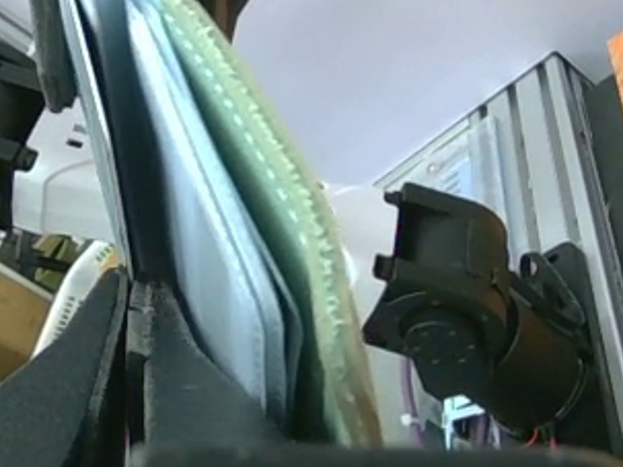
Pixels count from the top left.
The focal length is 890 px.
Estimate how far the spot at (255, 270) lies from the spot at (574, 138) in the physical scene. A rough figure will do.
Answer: Close to 60 cm.
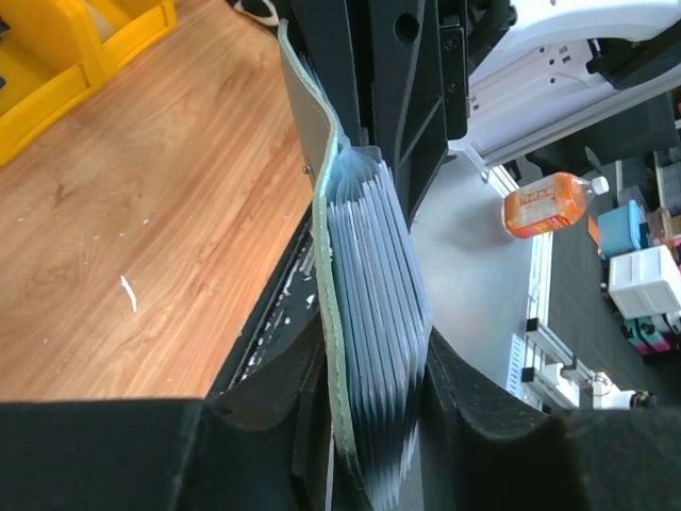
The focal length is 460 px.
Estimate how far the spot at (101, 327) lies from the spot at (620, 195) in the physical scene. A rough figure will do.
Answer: Close to 507 cm.
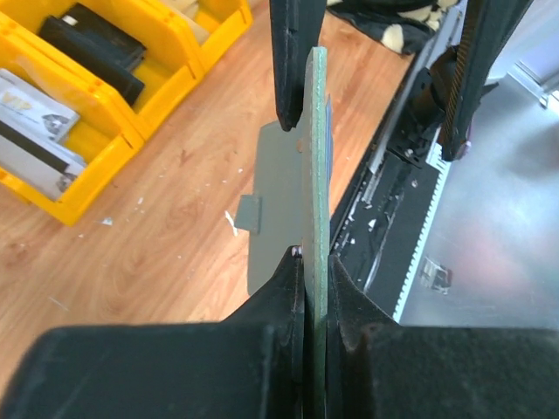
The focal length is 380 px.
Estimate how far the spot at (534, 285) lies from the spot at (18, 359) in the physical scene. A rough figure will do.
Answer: Close to 72 cm.
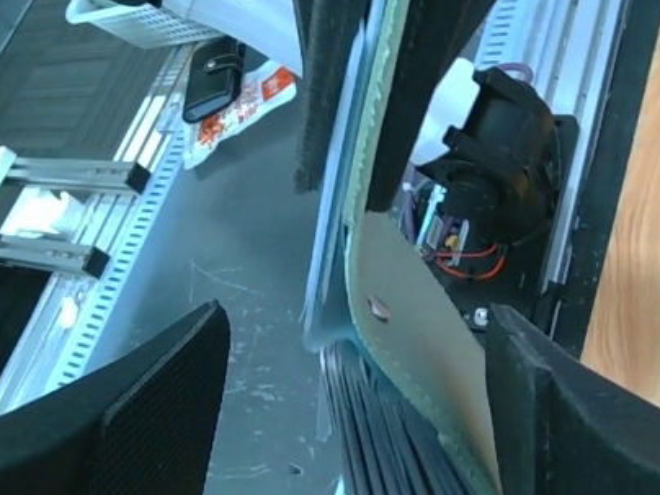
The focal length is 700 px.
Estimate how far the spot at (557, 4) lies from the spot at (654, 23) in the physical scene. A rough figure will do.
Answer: Close to 9 cm.
